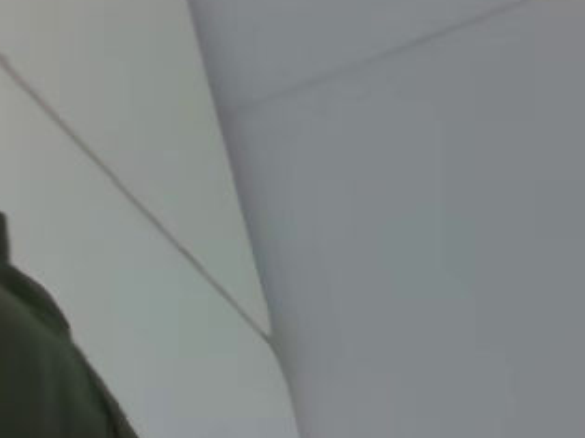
The distance from the camera to point <229, 179> comes out to 779 millimeters.
The straight-line distance between point <437, 143> and point <229, 179> is 142 millimeters.
Ranking point <543, 103> and point <149, 277> by depth, the farther comes out as point <543, 103>.
Point <272, 286> is at a depth of 764 millimeters.
Comparing point <437, 143> and point <104, 32>, the smaller distance from the camera belongs to point <104, 32>.
